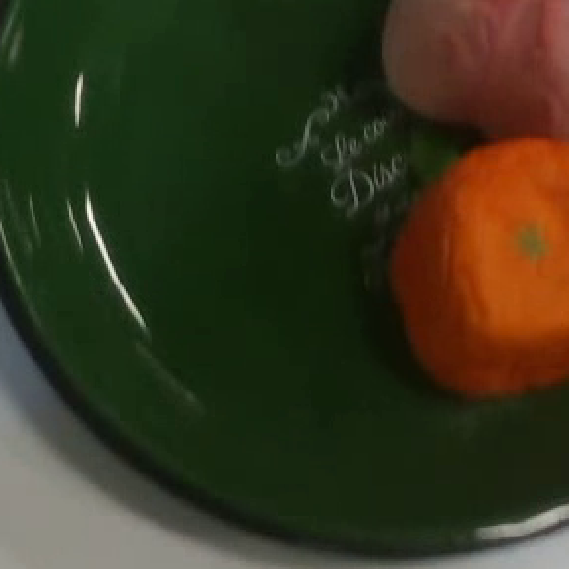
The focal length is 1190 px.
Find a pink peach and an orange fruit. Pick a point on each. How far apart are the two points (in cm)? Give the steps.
Pink peach: at (516, 26), depth ≈ 30.6 cm
Orange fruit: at (512, 266), depth ≈ 29.8 cm
Difference across the image ≈ 6.2 cm
Depth difference = 30.6 - 29.8 = 0.8 cm
Straight-line distance = √(difference across the image² + depth difference²) = √(6.2² + 0.8²) = 6.3 cm
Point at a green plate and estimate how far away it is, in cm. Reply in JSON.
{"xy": [193, 186], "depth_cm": 34.3}
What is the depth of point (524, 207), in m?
0.30
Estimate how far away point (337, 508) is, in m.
0.30
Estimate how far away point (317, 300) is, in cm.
33.8
